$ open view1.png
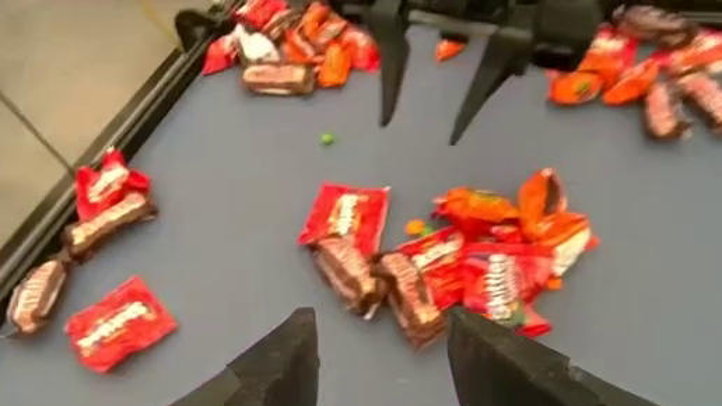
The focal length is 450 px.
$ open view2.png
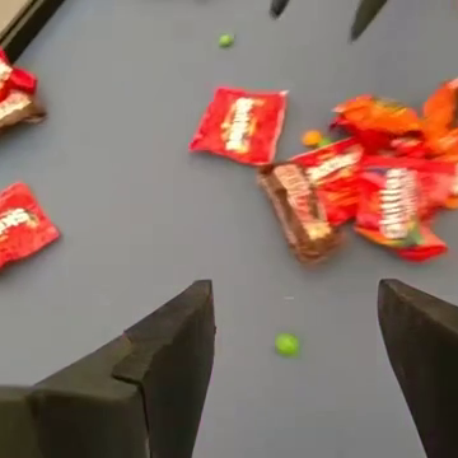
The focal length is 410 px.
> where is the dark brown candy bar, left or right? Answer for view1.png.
Left.
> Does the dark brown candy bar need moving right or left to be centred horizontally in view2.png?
Left.
